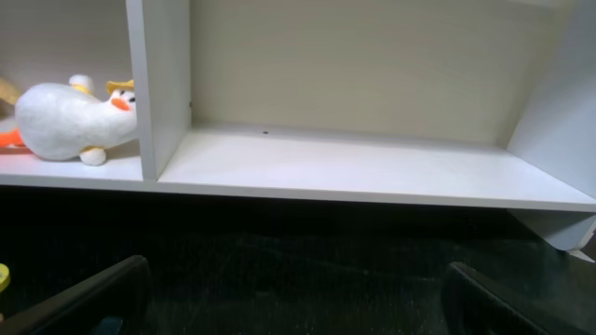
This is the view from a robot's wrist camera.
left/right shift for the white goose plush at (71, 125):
Left: 226 millimetres.
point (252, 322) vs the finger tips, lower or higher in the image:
Lower.
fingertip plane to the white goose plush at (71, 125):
180 millimetres.
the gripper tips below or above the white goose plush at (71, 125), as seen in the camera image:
Below.
